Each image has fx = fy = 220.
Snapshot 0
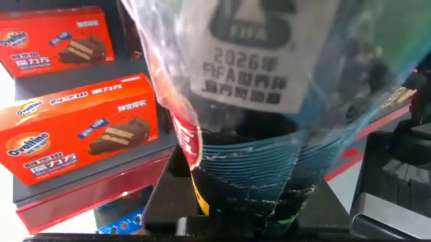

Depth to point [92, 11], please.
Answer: 284 mm.
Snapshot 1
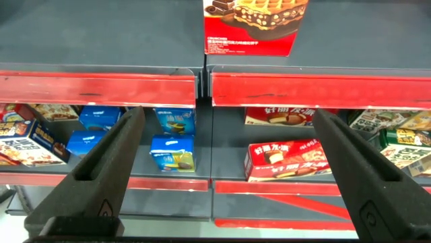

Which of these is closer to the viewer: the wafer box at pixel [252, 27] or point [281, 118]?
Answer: The wafer box at pixel [252, 27].
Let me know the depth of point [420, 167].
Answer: 561 mm.
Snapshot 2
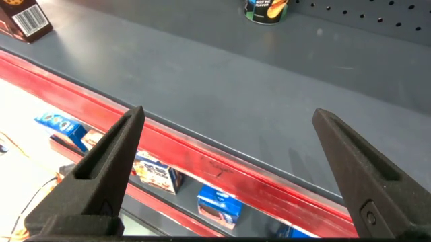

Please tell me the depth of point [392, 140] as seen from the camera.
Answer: 237 mm.
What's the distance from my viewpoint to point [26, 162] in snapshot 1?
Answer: 589 mm.
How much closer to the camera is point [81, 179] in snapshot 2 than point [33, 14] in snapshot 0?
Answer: 186 mm.
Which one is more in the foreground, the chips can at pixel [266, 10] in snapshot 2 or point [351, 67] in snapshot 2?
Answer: Point [351, 67] in snapshot 2.
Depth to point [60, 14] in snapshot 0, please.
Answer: 272 mm.
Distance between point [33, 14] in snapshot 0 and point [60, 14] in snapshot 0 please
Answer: 27 mm.
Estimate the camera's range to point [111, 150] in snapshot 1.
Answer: 89 mm.
